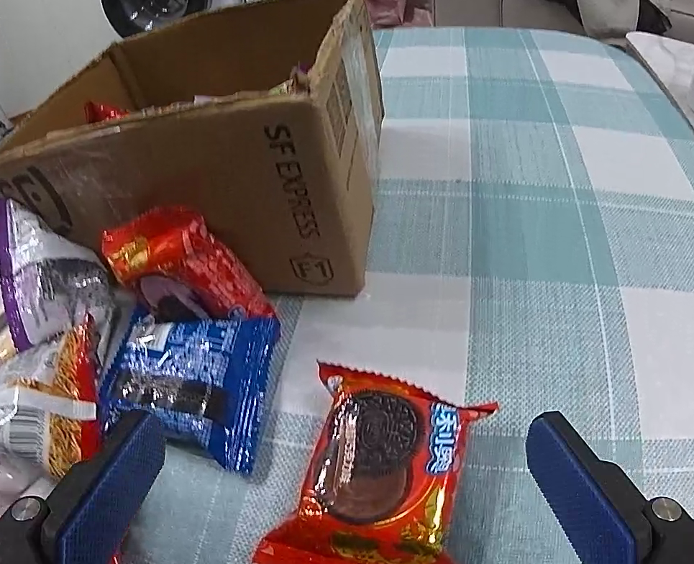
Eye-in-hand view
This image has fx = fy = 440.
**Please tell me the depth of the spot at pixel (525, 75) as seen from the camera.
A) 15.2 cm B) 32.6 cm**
B

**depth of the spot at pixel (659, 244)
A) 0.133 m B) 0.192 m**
B

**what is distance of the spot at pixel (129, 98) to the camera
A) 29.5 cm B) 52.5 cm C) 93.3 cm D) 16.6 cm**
A

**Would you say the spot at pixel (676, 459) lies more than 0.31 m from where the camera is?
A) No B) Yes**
A

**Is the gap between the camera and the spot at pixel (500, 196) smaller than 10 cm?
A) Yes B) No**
B

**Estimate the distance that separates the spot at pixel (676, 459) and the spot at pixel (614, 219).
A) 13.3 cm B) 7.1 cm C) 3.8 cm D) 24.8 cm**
A

